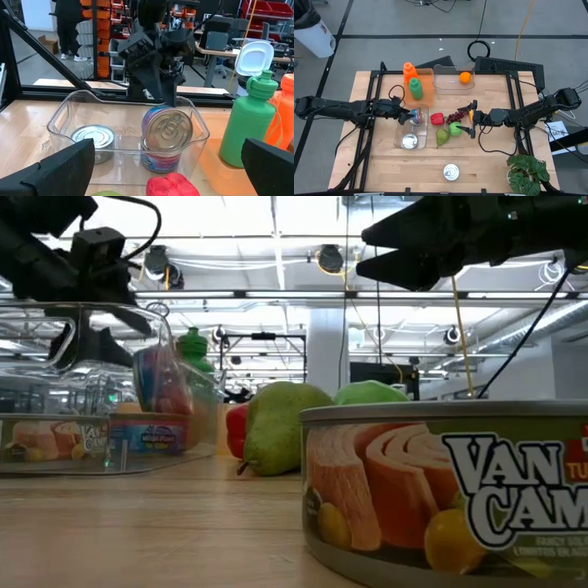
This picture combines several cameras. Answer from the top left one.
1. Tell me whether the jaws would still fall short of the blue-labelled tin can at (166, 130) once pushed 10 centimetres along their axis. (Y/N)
Y
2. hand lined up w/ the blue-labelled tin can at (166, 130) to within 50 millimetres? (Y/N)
N
